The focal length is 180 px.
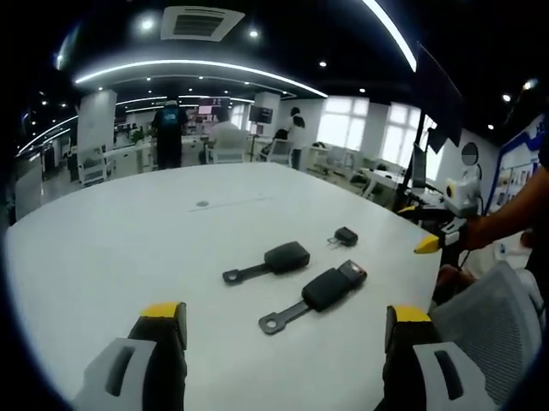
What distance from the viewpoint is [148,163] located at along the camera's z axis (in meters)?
2.268

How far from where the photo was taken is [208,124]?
3.131 meters

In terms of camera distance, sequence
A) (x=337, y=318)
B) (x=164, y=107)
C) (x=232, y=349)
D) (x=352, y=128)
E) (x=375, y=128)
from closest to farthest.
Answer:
(x=232, y=349) → (x=337, y=318) → (x=164, y=107) → (x=375, y=128) → (x=352, y=128)

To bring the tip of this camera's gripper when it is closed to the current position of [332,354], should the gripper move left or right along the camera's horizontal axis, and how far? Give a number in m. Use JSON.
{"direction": "right", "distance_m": 0.060}

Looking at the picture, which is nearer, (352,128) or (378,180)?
(378,180)

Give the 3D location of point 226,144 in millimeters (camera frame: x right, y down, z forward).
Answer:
(-829, -1126, 2441)

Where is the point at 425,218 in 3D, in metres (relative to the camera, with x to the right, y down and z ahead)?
(0.302, -0.003, 0.300)

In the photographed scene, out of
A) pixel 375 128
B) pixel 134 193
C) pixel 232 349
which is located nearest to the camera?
pixel 232 349

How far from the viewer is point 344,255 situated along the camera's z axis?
1.266 feet

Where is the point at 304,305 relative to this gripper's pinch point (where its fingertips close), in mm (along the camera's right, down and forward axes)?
(29, 68, 131)

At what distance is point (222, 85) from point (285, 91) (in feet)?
7.377

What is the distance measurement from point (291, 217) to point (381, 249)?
10.58 inches

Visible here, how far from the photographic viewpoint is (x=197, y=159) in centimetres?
284.0

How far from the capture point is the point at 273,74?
3.813 metres

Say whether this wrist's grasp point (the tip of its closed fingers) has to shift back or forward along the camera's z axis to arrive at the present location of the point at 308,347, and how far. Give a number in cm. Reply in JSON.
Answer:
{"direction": "forward", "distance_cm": 7.4}

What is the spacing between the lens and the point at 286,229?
0.458m

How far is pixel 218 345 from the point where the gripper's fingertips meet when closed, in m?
0.139

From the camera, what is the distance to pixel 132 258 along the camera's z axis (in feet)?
0.856

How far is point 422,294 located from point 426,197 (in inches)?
25.38

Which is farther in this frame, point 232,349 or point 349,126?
point 349,126

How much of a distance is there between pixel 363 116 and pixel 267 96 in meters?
3.520

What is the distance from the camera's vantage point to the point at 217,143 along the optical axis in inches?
93.43

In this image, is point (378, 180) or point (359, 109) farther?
point (359, 109)

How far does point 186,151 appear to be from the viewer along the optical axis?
2.647 metres

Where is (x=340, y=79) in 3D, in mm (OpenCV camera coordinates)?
(1572, -3810, 3623)

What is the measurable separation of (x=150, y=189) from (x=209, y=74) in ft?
18.612

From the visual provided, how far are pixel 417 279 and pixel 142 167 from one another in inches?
132.86
